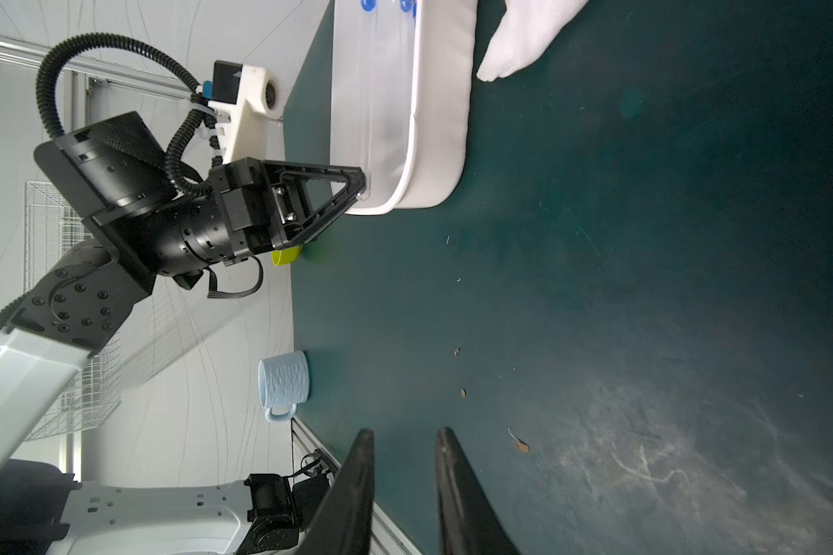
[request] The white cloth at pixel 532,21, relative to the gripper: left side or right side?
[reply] right
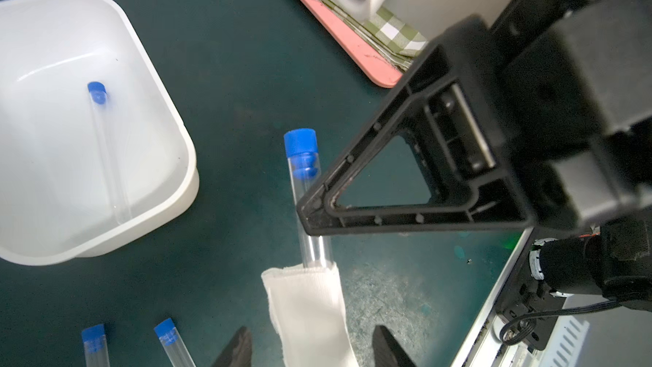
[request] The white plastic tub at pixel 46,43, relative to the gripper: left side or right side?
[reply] left
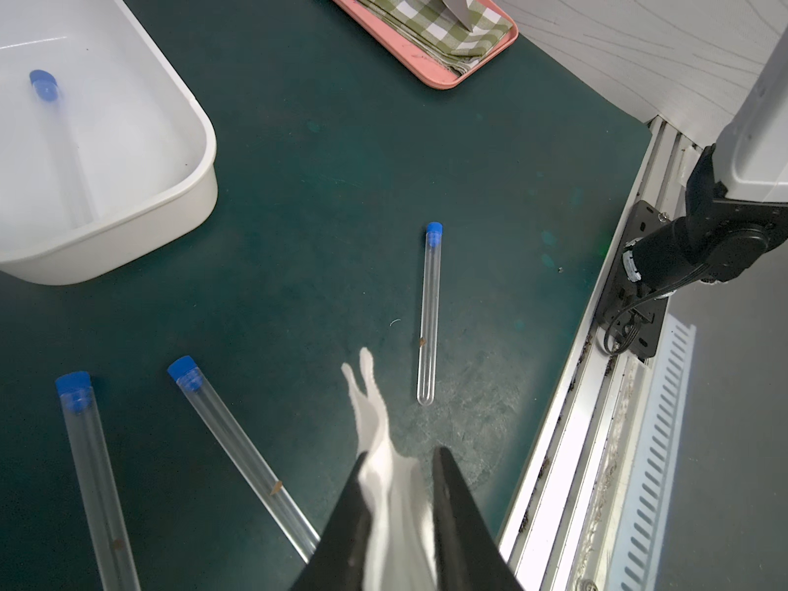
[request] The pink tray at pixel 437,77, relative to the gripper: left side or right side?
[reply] right
